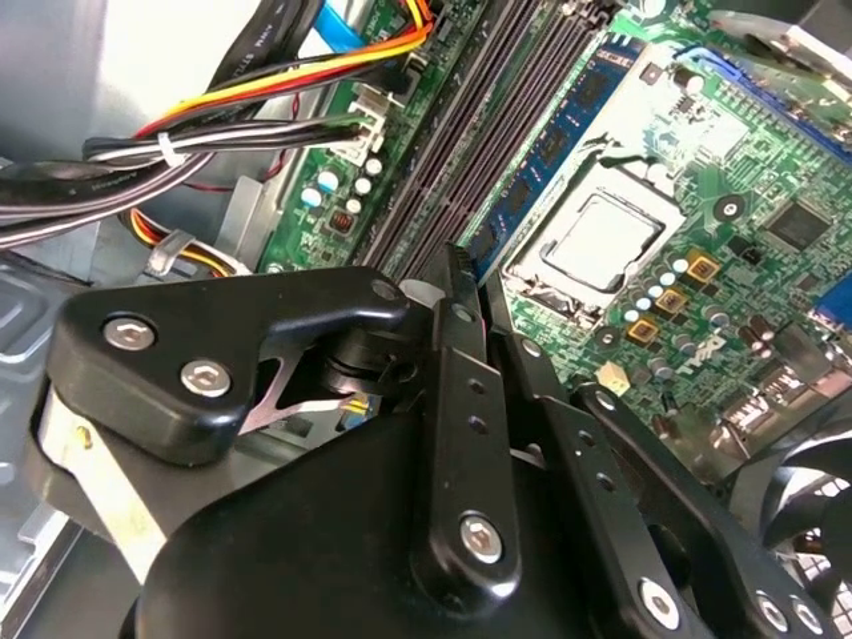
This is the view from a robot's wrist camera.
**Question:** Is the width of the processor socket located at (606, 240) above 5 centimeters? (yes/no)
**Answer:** yes

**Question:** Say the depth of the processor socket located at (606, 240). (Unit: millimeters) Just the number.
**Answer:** 212

